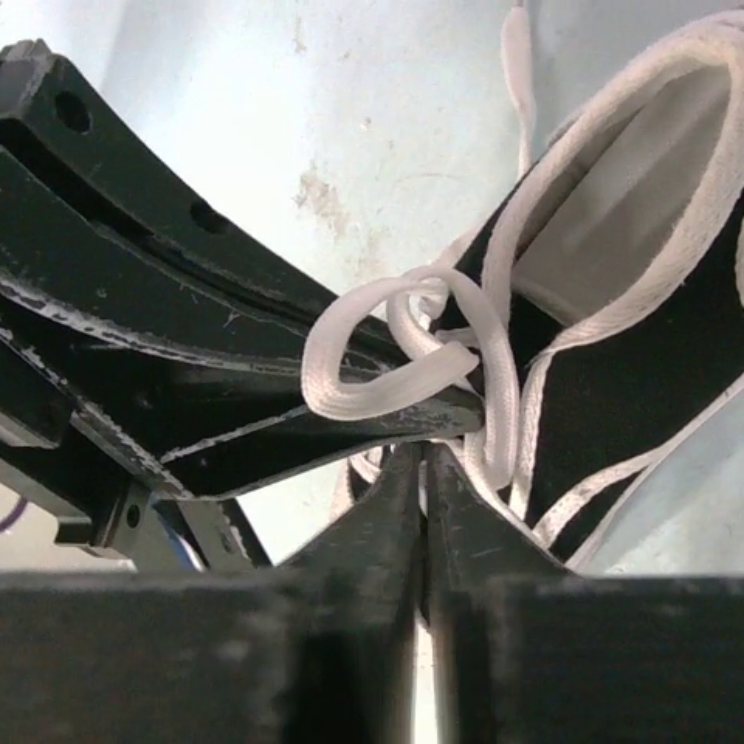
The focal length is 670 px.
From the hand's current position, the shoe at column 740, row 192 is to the right.
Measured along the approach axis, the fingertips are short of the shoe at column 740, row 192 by 0.015 m.
